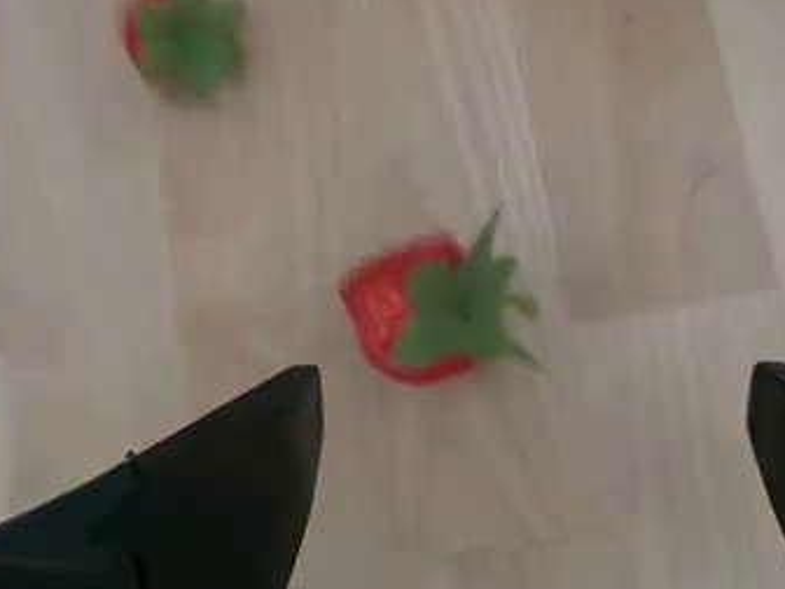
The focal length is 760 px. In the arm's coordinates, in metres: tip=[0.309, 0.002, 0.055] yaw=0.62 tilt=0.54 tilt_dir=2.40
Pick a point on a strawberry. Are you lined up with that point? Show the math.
Strawberry: pixel (431, 312)
Going straight down, the gripper lands at: (542, 392)
Gap right in the picture ≈ -0.023 m
Gap up in the picture ≈ 0.016 m
Picture right, in the arm's axes = (cos(yaw), sin(yaw)) = (cos(0.62), sin(0.62)) = (0.814, 0.581)
Picture up, in the arm's axes = (-sin(yaw), cos(yaw)) = (-0.581, 0.814)
Move = gap right × picture right + gap up × picture up = -0.023 × (0.814, 0.581) + 0.016 × (-0.581, 0.814) = (-0.028, 0.000) m
New position = tip + move = (0.309, 0.002) + (-0.028, 0.000) = (0.281, 0.002) m
Distance to move = √((-0.028)² + 0.000²) = 0.028 m
Lined up (within 0.02 m)? 0.028 ≥ 0.02, so no
